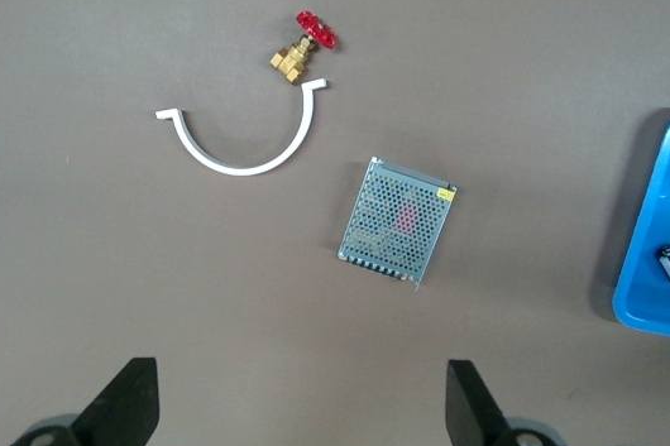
Question: Tell me whether the jaws would still fall short of the red-handled brass valve once pushed 60 centimetres along their axis. Reply YES or NO.
Answer: NO

Question: Where is the red-handled brass valve left-right relative to the gripper fingers, and how far? Use centimeters. No need to be exact. Spell it out.
Answer: Left four centimetres

